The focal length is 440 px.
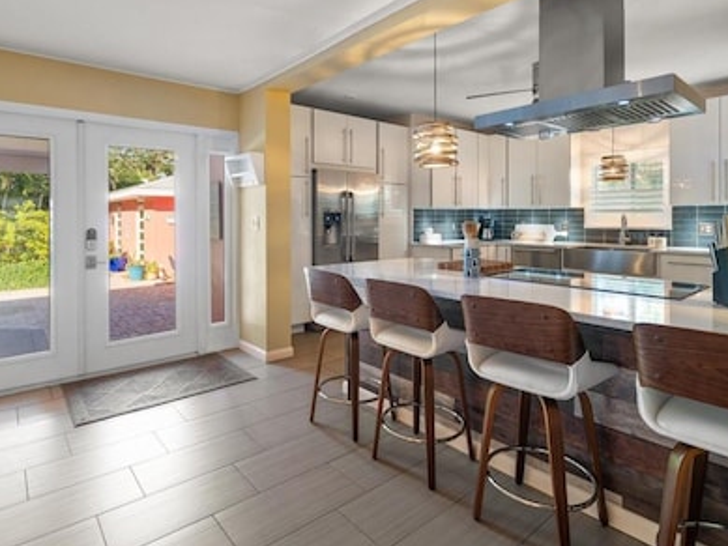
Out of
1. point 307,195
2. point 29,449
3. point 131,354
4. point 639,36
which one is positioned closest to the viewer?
point 29,449

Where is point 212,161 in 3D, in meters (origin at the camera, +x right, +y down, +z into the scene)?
(-1.45, -1.08, 4.04)

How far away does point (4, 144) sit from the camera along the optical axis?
3.06 m

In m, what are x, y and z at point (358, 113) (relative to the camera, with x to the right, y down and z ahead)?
(-0.09, -2.11, 5.55)

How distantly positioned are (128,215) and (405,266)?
240cm

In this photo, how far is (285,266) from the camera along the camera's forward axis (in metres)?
4.01

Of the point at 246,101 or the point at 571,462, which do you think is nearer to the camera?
the point at 571,462

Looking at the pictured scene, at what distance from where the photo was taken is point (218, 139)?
4029 mm

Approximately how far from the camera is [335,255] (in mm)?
4821

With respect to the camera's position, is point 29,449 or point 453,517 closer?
point 453,517

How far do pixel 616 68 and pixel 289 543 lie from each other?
273cm

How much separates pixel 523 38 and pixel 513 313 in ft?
8.05

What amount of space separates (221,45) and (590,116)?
8.01ft

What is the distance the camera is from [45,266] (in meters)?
3.32

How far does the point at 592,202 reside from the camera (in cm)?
512

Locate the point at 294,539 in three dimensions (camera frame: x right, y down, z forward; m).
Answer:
(-0.29, 1.05, 1.88)

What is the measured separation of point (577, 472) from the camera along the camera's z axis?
2143 millimetres

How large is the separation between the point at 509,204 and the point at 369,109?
7.29 feet

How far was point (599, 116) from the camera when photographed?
2.30m

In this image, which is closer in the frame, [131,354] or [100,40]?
[100,40]

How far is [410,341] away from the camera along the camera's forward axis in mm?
2193

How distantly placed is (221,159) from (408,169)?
246cm

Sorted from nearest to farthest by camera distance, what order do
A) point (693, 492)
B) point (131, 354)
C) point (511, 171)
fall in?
point (693, 492) < point (131, 354) < point (511, 171)
